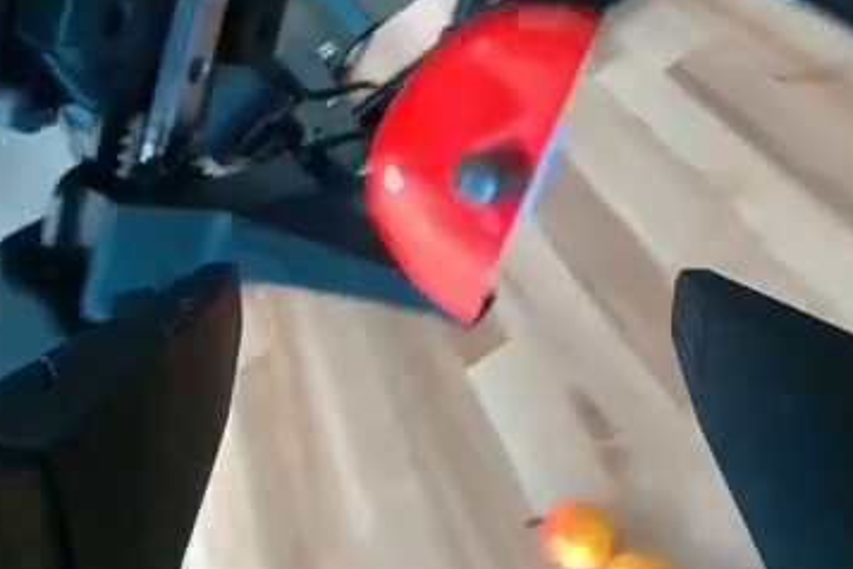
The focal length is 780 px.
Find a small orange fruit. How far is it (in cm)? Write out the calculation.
Pixel: (579, 531)
Endpoints: (541, 536), (615, 536)
Apparent size = 615 - 541 = 74 px
Actual size: about 3.5 cm
Depth = focal length * actual size / apparent size = 780 * 3.5 / 74 = 36.9 cm
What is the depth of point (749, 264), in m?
0.419
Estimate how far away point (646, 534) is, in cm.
36.6
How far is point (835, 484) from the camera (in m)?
0.074
